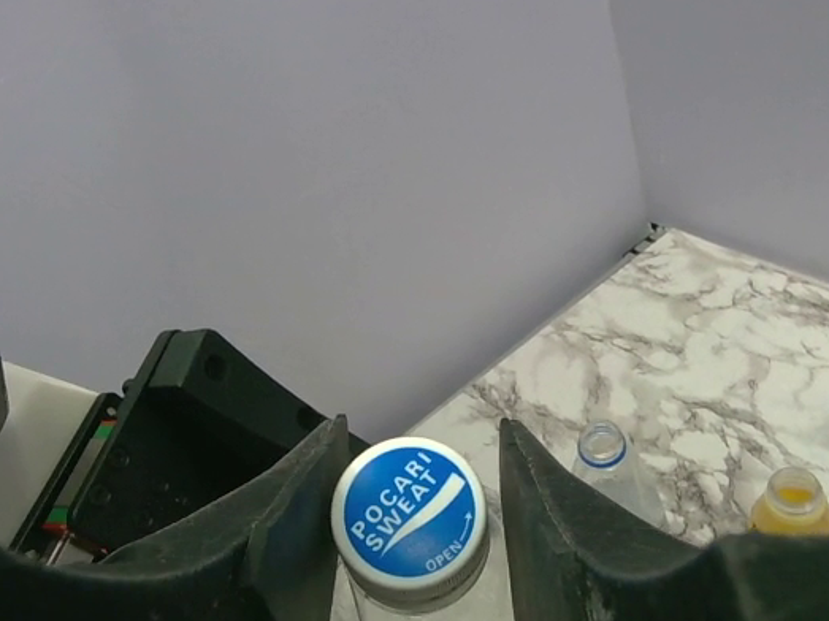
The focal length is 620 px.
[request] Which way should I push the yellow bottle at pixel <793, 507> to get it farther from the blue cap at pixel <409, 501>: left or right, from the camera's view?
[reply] right
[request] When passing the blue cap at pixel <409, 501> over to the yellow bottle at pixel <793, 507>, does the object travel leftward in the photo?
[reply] no
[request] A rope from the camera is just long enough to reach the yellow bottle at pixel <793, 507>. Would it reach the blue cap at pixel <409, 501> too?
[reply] yes
